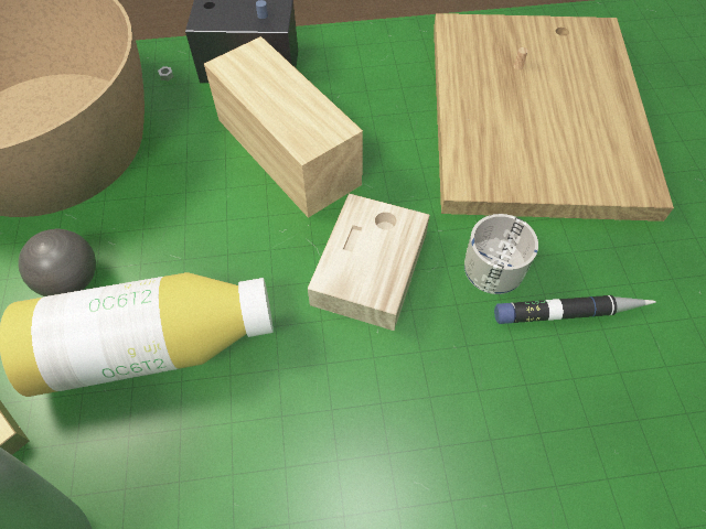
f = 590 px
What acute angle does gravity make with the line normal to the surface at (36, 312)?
14 deg
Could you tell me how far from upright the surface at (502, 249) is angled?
90 deg
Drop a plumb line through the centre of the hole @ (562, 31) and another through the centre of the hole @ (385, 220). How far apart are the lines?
23.1 cm
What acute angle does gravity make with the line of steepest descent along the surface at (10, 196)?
14 deg
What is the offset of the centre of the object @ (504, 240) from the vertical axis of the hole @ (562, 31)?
21.7 cm
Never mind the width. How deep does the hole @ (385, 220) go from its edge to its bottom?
1.0 cm
